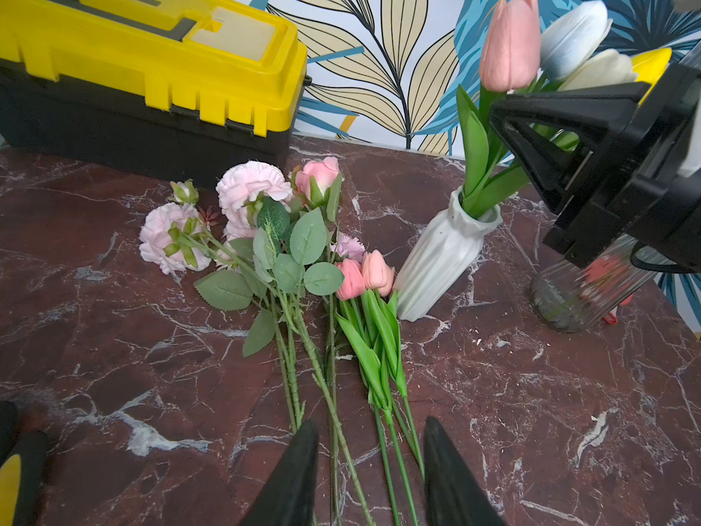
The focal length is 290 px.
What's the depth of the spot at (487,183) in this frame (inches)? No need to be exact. 10 inches
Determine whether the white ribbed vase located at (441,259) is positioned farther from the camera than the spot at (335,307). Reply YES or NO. NO
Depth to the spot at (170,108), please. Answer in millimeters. 318 millimeters
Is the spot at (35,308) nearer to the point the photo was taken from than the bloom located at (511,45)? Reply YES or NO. NO
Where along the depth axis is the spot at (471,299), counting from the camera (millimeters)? 450 millimeters
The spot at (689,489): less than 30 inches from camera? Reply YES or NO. YES
